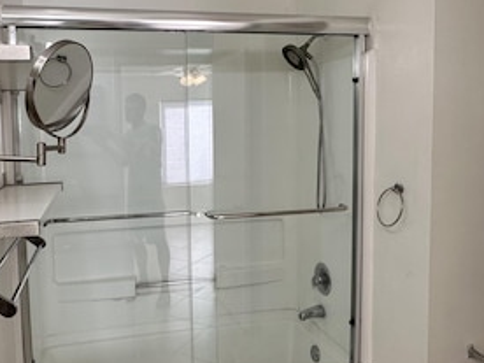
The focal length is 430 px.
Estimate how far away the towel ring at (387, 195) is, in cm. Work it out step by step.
Opposite edges: (392, 184), (390, 229)
Actual size ~ 18.9 cm
Size in the image = sqrt((392 - 390)**2 + (229 - 184)**2) = 45 px
Distance = focal length * actual size / size in the image = 430 * 18.9 / 45 = 180.6 cm
